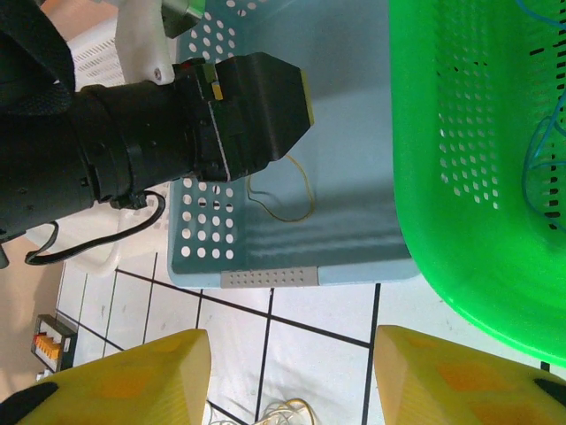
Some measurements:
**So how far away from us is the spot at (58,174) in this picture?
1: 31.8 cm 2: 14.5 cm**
2: 14.5 cm

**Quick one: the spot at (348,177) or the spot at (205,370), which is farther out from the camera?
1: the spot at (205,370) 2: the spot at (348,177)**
2: the spot at (348,177)

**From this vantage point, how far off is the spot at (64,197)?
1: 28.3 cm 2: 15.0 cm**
2: 15.0 cm

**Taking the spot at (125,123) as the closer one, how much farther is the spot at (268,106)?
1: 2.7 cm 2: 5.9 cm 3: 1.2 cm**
1: 2.7 cm

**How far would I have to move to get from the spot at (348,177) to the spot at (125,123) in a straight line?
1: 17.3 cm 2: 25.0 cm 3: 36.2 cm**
1: 17.3 cm

